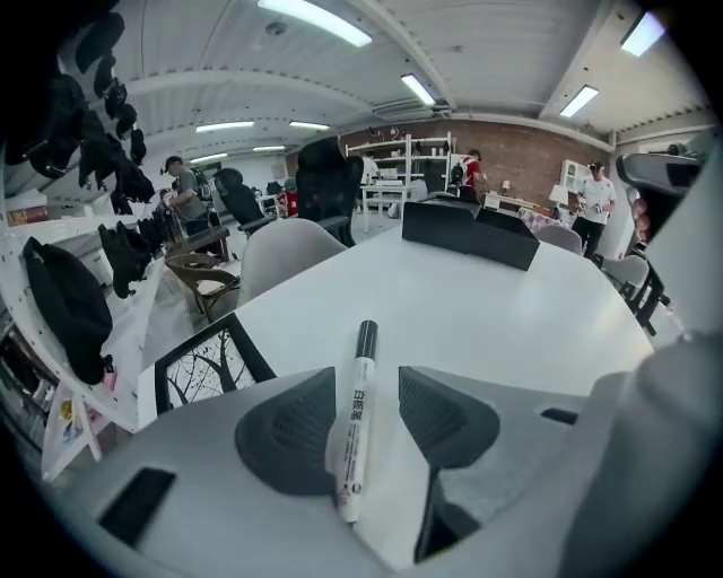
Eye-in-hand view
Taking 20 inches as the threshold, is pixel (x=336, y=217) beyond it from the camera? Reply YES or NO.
YES
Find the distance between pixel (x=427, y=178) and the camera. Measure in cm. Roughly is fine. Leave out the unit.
186
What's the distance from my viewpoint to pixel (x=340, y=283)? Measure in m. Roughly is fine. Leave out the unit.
0.23
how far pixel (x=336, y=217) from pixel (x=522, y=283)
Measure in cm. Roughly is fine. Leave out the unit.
69
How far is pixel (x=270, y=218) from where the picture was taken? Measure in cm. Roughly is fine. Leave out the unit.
95
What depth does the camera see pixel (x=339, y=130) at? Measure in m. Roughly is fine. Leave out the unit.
3.95
